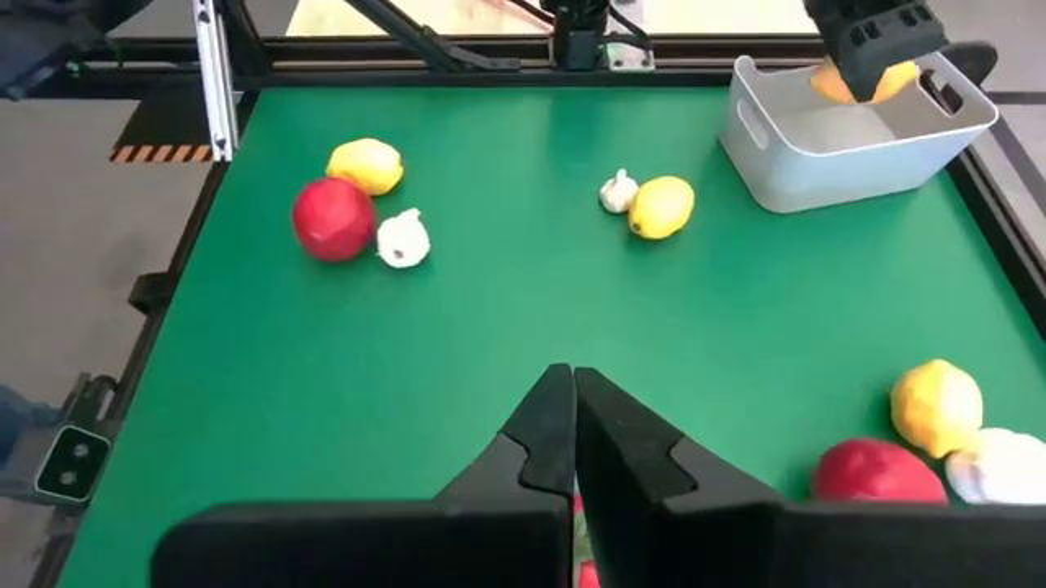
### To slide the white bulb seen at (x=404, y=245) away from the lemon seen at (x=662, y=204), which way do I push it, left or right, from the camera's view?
left

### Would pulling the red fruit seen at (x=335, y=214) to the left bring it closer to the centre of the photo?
no

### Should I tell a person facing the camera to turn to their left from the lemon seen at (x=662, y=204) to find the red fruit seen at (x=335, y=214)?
no

